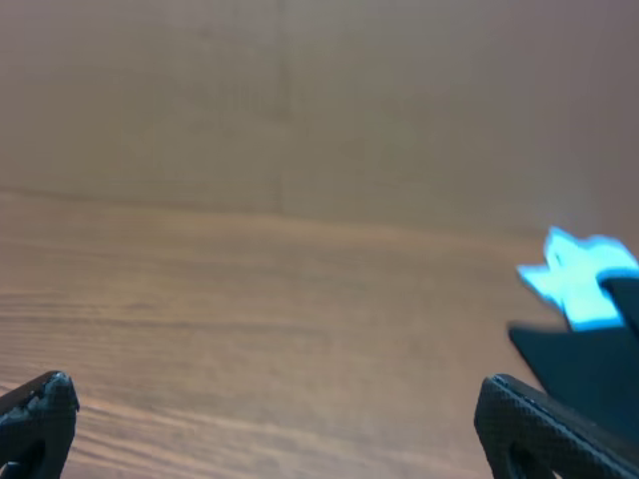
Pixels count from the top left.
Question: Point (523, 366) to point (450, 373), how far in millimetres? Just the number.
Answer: 66

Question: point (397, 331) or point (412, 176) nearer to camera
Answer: point (397, 331)

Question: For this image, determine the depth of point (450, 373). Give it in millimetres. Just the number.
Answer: 368

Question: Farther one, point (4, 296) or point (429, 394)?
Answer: point (4, 296)

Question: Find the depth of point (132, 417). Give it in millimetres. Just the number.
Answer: 299

